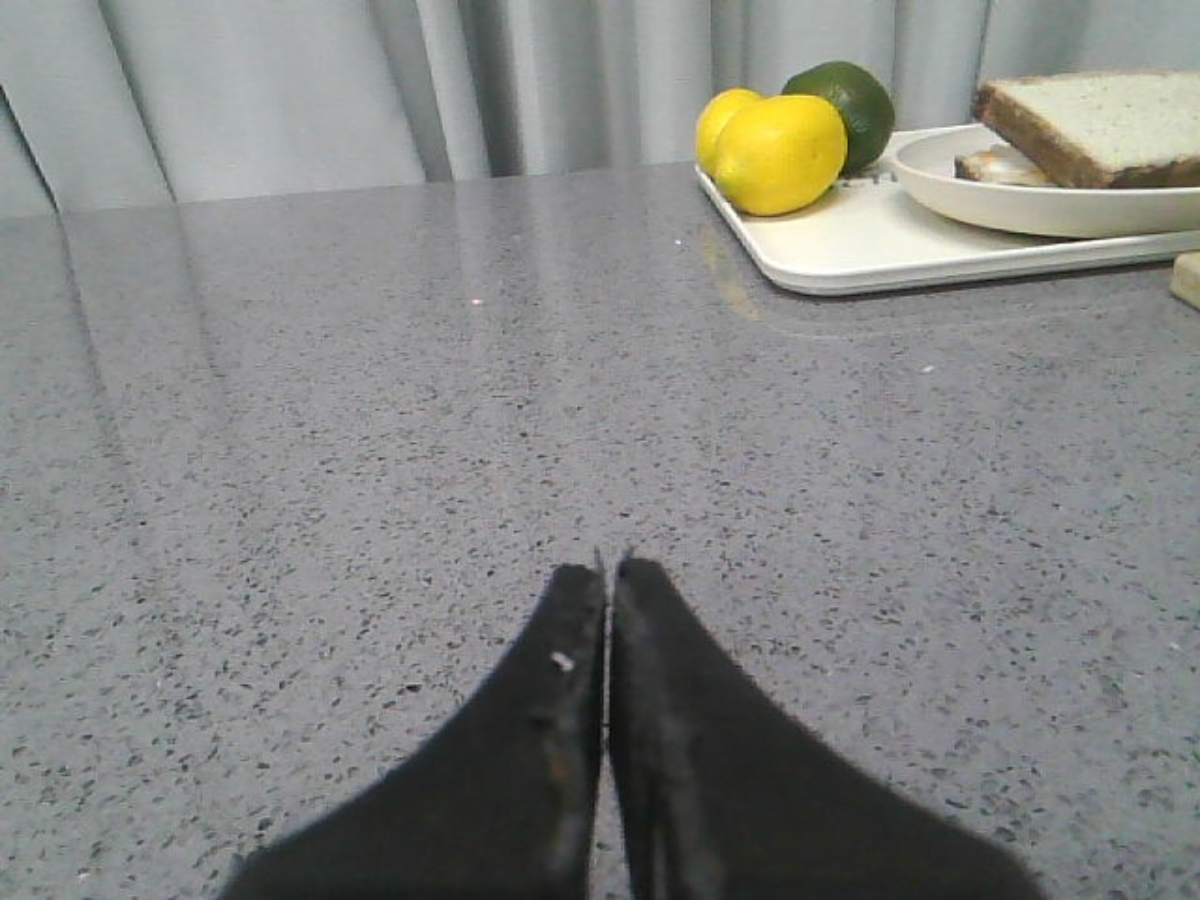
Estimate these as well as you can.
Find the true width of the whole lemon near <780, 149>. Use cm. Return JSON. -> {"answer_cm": 7.3}
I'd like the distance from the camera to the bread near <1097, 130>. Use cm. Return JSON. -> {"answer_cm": 42.5}
